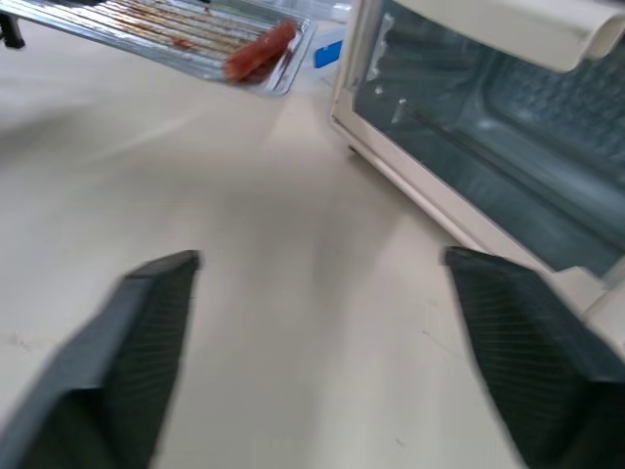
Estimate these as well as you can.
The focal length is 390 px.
Looking at this photo, what's the depth of pixel (347, 450)? Report lengths in centimeters. Round it. -> 18 centimetres.
So how far away from us is pixel (337, 295) in this picture? Report lengths in centimeters. Round it. -> 25 centimetres.
Tell which is farther away: pixel (204, 26) or pixel (373, 280). -> Pixel (204, 26).
In terms of distance from the camera, does pixel (557, 39) exceed pixel (218, 32)? Yes or no? -> No.
Is pixel (318, 440) more than 30 centimetres from where the picture was taken? Yes or no? -> No.
